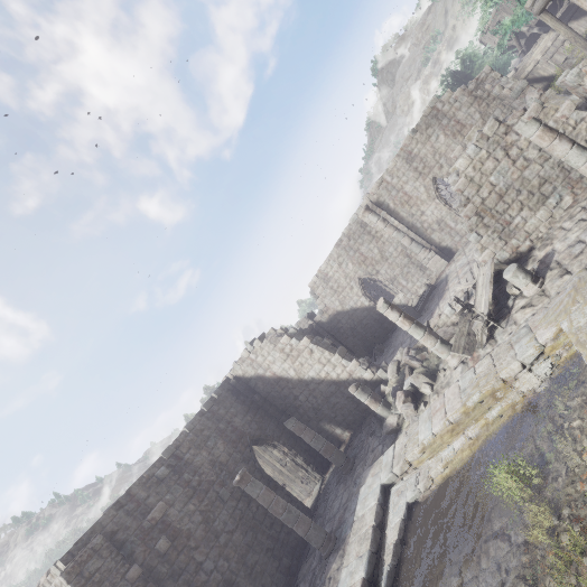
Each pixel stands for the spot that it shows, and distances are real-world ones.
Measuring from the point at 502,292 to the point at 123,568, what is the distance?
49.5 ft

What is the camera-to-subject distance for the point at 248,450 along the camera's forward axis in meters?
17.2

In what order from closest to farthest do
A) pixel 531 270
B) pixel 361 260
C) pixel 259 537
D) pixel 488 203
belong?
pixel 531 270, pixel 488 203, pixel 259 537, pixel 361 260

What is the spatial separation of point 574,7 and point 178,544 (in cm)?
4307

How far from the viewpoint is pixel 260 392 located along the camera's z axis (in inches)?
776

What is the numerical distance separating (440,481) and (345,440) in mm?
9388

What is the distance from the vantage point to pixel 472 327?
1153 centimetres

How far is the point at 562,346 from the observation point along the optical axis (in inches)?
318

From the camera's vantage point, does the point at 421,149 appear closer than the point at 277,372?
No

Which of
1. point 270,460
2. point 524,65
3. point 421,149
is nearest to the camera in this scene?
point 270,460

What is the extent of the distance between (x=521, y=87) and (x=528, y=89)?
37 centimetres

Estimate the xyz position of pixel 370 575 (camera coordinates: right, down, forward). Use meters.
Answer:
(1.93, 6.90, 9.11)

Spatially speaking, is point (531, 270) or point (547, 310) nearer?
point (547, 310)

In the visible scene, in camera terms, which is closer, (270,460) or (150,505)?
(150,505)

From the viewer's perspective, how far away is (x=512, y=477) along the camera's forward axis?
7051mm

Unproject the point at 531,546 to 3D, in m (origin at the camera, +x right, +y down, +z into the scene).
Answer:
(3.98, 4.19, 5.99)

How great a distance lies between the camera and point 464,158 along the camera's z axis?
489 inches

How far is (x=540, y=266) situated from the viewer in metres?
11.1

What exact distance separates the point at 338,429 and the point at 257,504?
522 centimetres

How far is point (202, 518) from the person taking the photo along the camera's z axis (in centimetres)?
1413

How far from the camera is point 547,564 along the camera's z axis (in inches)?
219

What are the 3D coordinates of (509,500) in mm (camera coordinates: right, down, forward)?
(4233, 4014, 6997)

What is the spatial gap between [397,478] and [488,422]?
11.7 ft
